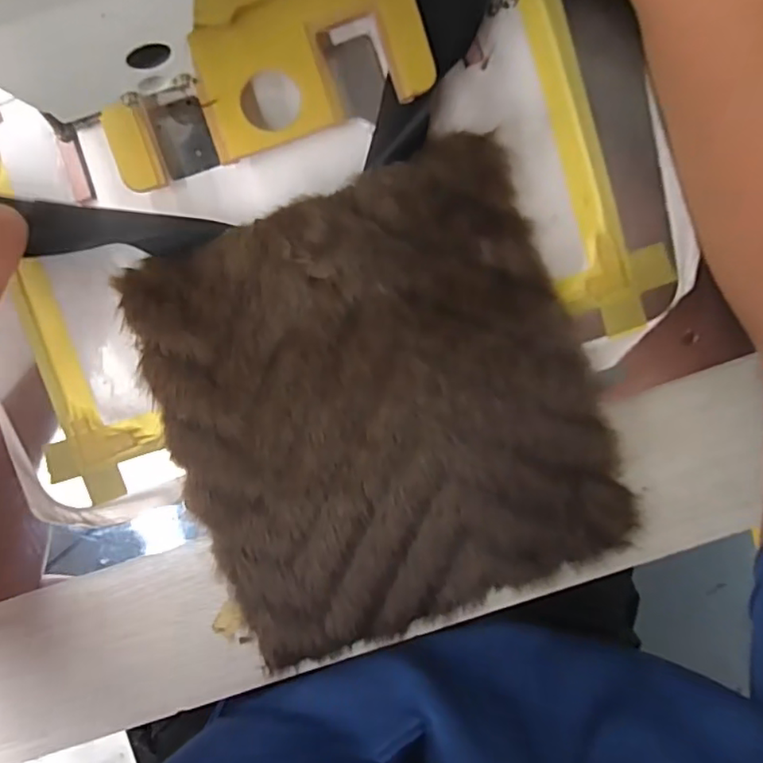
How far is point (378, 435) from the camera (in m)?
0.32
